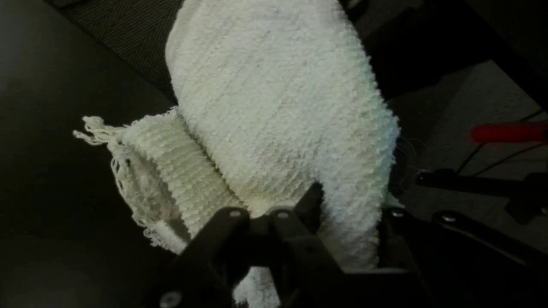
Does the surface at (248, 73) appear closer to the camera than the surface at (361, 250) in this picture? Yes or no?

No

Tell me the distance from the viewpoint to the cloth located at (274, 98).

~16.2 cm

ok so the surface at (277, 102) and the surface at (13, 192), which one is further away from the camera in this shot

The surface at (13, 192)

whether the surface at (200, 250) is farther from the viewer than the surface at (284, 143)
Yes or no?

No

Estimate how far the surface at (284, 143) lies from the cloth located at (274, 98) in the physical scene.

~2.4 cm

Work out how far the surface at (279, 198) is from the camera's viewpoint.

~15.9 cm

